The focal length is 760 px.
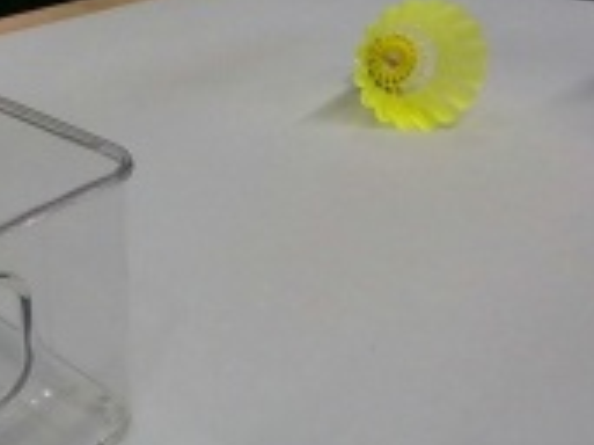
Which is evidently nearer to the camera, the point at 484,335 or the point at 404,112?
the point at 484,335

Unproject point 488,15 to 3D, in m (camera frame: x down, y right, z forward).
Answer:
(-0.150, 0.135, 0.577)

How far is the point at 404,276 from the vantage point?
0.275 metres

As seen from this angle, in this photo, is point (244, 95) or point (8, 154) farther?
point (244, 95)

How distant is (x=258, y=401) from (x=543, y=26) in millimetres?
433

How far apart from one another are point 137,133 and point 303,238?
0.115 meters

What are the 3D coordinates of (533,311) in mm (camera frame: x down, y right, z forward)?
(29, 76, 266)

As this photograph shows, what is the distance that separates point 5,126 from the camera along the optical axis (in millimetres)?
185

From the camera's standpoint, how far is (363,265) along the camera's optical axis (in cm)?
27.8

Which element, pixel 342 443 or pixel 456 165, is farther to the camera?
pixel 456 165

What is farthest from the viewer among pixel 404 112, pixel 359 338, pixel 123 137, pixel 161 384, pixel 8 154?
pixel 404 112

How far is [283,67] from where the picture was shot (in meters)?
0.457

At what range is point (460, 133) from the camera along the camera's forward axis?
0.389 meters

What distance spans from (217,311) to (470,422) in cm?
8.2

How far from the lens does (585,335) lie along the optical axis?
0.258 meters

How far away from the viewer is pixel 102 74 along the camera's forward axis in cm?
42.4

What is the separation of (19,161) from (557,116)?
311mm

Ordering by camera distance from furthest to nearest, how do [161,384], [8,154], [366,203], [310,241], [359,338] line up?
[366,203] → [310,241] → [359,338] → [161,384] → [8,154]

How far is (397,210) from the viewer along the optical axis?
316 millimetres

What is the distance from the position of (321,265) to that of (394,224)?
0.148 ft

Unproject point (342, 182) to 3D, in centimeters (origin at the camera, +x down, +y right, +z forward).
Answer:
(-1.7, 1.8, 33.4)

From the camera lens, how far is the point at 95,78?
419mm

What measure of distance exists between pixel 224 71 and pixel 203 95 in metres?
0.045
